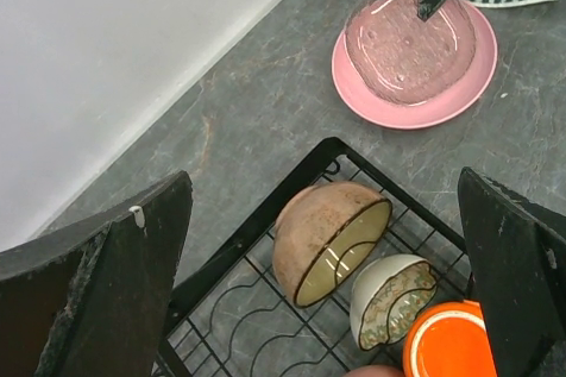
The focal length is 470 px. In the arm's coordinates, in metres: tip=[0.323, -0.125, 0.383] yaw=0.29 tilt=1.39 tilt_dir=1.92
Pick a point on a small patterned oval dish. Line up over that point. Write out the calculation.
Small patterned oval dish: pixel (395, 288)
Going straight down, the gripper lands at: (439, 314)
Offset right in the picture ≈ -0.029 m
Offset up in the picture ≈ 0.014 m
Picture right, in the arm's axes = (cos(yaw), sin(yaw)) = (cos(0.29), sin(0.29)) = (0.958, 0.286)
Picture up, in the arm's axes = (-sin(yaw), cos(yaw)) = (-0.286, 0.958)
Move = offset right · picture right + offset up · picture up = -0.029 · (0.958, 0.286) + 0.014 · (-0.286, 0.958) = (-0.032, 0.005) m
Goal = tip + move = (0.323, -0.125) + (-0.032, 0.005) = (0.291, -0.120) m
Distance to move = √((-0.032)² + 0.005²) = 0.032 m
Lined up before the move (within 0.02 m)? 0.032 ≥ 0.02, so no
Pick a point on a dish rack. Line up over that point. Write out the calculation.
Dish rack: pixel (239, 349)
Going straight down, the gripper lands at: (439, 314)
Offset right in the picture ≈ -0.205 m
Offset up in the picture ≈ -0.029 m
Picture right, in the arm's axes = (cos(yaw), sin(yaw)) = (cos(0.29), sin(0.29)) = (0.958, 0.286)
Picture up, in the arm's axes = (-sin(yaw), cos(yaw)) = (-0.286, 0.958)
Move = offset right · picture right + offset up · picture up = -0.205 · (0.958, 0.286) + (-0.029) · (-0.286, 0.958) = (-0.188, -0.086) m
Goal = tip + move = (0.323, -0.125) + (-0.188, -0.086) = (0.135, -0.211) m
Distance to move = √((-0.188)² + (-0.086)²) = 0.207 m
Lined up before the move (within 0.02 m)? 0.207 ≥ 0.02, so no
